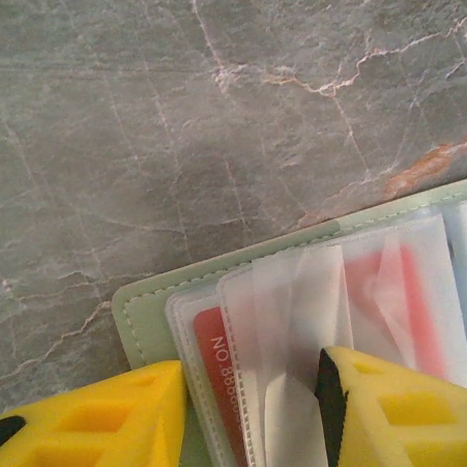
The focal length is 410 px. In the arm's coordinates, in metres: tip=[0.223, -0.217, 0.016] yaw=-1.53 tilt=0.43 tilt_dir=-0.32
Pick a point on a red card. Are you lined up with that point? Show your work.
Red card: pixel (214, 355)
Where the gripper would land: (249, 362)
Offset right in the picture ~ -0.009 m
Offset up in the picture ~ 0.001 m
Picture right, in the arm's axes = (cos(yaw), sin(yaw)) = (cos(-1.53), sin(-1.53)) = (0.041, -0.999)
Picture up, in the arm's axes = (-sin(yaw), cos(yaw)) = (0.999, 0.041)
Move = offset right * picture right + offset up * picture up = -0.009 * (0.041, -0.999) + 0.001 * (0.999, 0.041) = (0.001, 0.009) m
New position = tip + move = (0.223, -0.217) + (0.001, 0.009) = (0.224, -0.208) m
Distance to move = sqrt(0.001**2 + 0.009**2) = 0.009 m
Lined up (within 0.02 m)? 0.009 < 0.02, so yes
